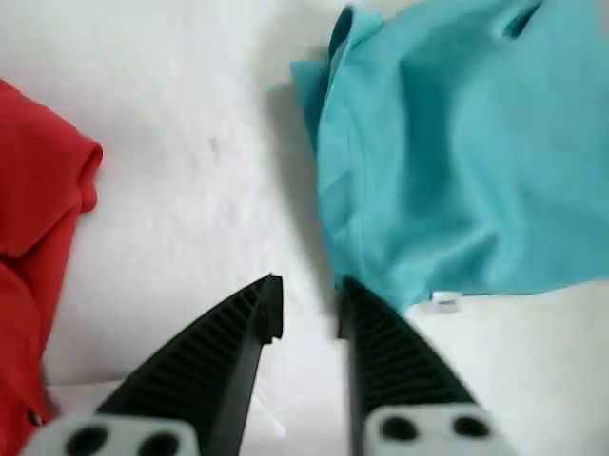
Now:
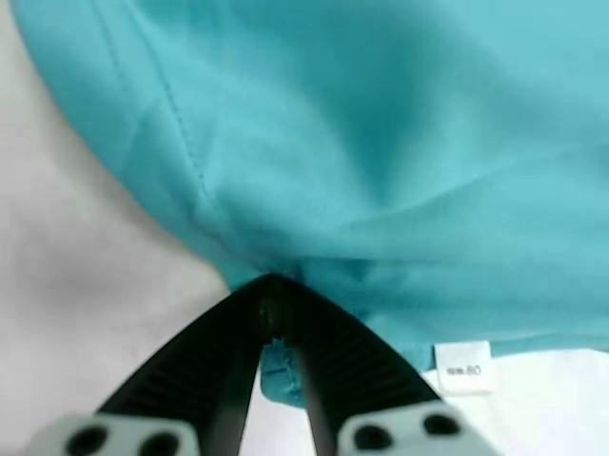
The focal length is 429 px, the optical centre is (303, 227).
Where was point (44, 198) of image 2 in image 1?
[187, 217]
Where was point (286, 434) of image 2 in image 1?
[320, 359]
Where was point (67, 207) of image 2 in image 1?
[199, 222]
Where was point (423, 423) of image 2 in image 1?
on the gripper
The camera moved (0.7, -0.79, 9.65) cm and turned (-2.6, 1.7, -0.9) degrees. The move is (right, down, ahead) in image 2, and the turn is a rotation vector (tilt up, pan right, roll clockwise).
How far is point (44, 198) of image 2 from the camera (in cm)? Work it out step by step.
Same point in image 1: (187, 217)
Lens distortion: small
Without the rotation = (187, 217) rotated by (2.6, -1.7, 0.9) degrees = (173, 195)
Parallax in x = 173 − 44 = 129 px
Pixels from centre = 173 − 303 = -130 px
Depth = (focal length × move right − pixels from centre × move ahead) / parallax = (429 × 0.7 − (-130) × 9.65) / 129 = (300.3 − (-1254.5)) / 129 = 1554.8 / 129 = 12.1 cm
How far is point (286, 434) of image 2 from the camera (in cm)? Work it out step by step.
Same point in image 1: (320, 359)
Lens distortion: small
Without the rotation = (320, 359) rotated by (2.6, -1.7, 0.9) degrees = (305, 338)
Parallax in y = 338 − 434 = -96 px
Pixels from centre = 338 − 227 = 111 px
Depth = (focal length × move down − pixels from centre × move ahead) / parallax = (429 × (-0.79) − 111 × 9.65) / (-96) = (-338.91 − 1071.15) / (-96) = -1410.06 / (-96) = 14.7 cm
